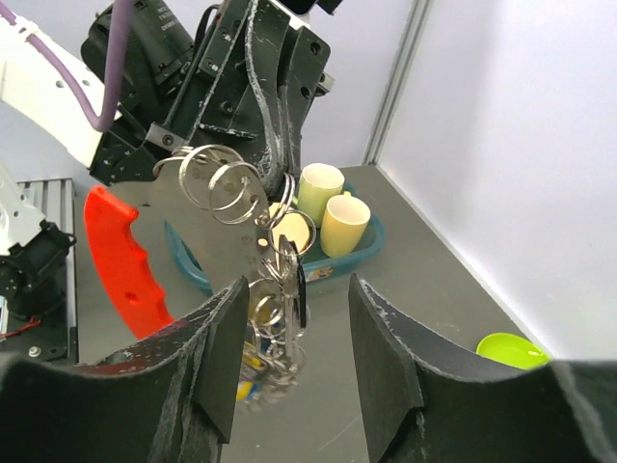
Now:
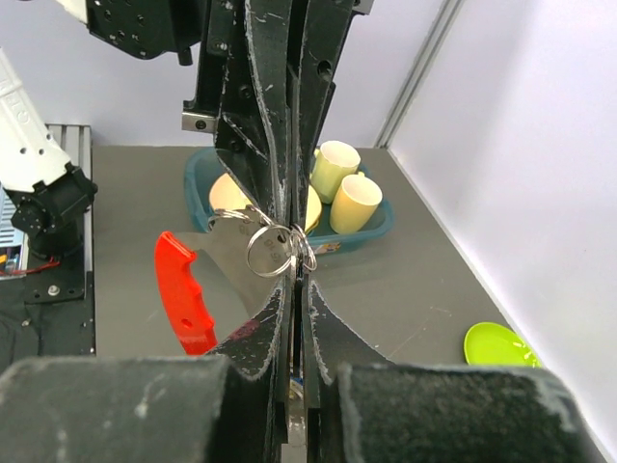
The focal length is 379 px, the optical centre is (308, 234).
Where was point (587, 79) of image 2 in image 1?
[563, 70]
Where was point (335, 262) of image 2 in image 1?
[329, 288]
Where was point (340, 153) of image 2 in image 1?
[323, 176]
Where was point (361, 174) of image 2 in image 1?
[347, 193]
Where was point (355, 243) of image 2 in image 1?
[347, 266]
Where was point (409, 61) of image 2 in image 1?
[384, 75]
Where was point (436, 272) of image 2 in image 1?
[438, 286]
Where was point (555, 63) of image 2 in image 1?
[529, 58]
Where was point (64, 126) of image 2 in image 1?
[45, 182]
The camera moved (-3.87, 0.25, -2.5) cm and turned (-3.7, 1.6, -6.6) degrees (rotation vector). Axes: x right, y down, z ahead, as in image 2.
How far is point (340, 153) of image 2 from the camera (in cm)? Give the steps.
Same point in image 1: (323, 176)
Lens distortion: small
Without the rotation = (323, 176) rotated by (3.7, -1.6, 6.6) degrees = (321, 152)
Shift in x = 321 - 340 = -19 px
Pixels from centre = 321 - 308 = 13 px
Depth = (focal length * move right - pixels from centre * move ahead) / shift = (379 * (-3.87) - 13 * (-2.5)) / (-19) = (-1466.73 - (-32.5)) / (-19) = -1434.23 / (-19) = 75.5 cm
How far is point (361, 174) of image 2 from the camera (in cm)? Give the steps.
Same point in image 1: (347, 193)
Lens distortion: small
Without the rotation = (347, 193) rotated by (3.7, -1.6, 6.6) degrees = (343, 172)
Shift in x = 343 - 361 = -18 px
Pixels from centre = 343 - 308 = 35 px
Depth = (focal length * move right - pixels from centre * move ahead) / shift = (379 * (-3.87) - 35 * (-2.5)) / (-18) = (-1466.73 - (-87.5)) / (-18) = -1379.23 / (-18) = 76.6 cm
